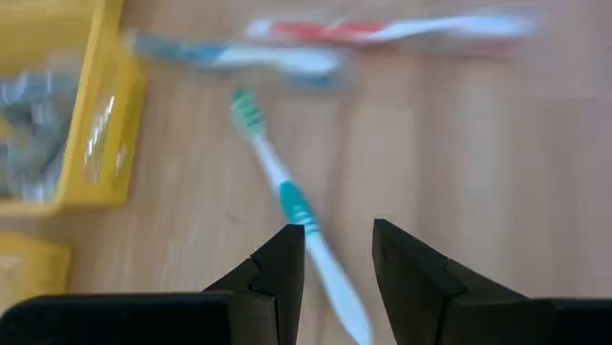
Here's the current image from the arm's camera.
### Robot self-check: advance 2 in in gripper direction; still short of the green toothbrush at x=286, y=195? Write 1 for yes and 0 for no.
1

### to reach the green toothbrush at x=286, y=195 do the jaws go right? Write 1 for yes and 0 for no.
0

